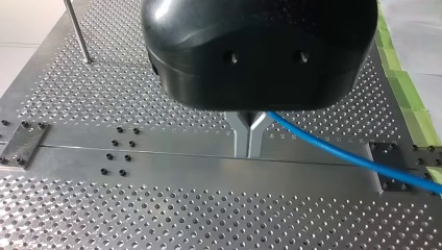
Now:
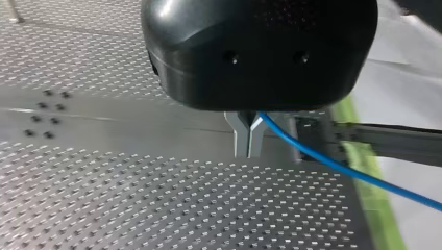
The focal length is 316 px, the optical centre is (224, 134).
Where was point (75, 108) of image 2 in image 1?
[147, 144]
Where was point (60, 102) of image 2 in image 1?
[133, 139]
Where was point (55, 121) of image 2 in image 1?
[129, 158]
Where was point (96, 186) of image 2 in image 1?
[173, 223]
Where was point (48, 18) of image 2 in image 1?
[116, 56]
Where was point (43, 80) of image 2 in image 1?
[115, 117]
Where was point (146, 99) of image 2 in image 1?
[212, 131]
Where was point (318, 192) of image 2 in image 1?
[405, 226]
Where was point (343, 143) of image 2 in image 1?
[428, 169]
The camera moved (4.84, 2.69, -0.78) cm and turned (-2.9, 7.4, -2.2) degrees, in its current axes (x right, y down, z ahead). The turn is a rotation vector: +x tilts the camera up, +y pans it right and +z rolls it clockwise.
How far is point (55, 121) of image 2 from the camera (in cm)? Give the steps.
Same point in image 1: (129, 158)
Lens distortion: small
Corrected for the turn = (129, 158) rotated by (2.9, -7.4, 2.2) degrees = (82, 138)
Parallax in x = 82 - 55 = 27 px
Pixels from centre = 82 - 224 = -142 px
Depth = (focal length * move right - pixels from centre * move ahead) / parallax = (316 * 4.84 - (-142) * (-0.78)) / 27 = (1529.44 - 110.76) / 27 = 1418.68 / 27 = 52.5 cm
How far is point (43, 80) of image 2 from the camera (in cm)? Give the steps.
Same point in image 1: (115, 117)
Lens distortion: small
Corrected for the turn = (115, 117) rotated by (2.9, -7.4, 2.2) degrees = (67, 94)
Parallax in x = 67 - 43 = 24 px
Pixels from centre = 67 - 224 = -157 px
Depth = (focal length * move right - pixels from centre * move ahead) / parallax = (316 * 4.84 - (-157) * (-0.78)) / 24 = (1529.44 - 122.46) / 24 = 1406.98 / 24 = 58.6 cm
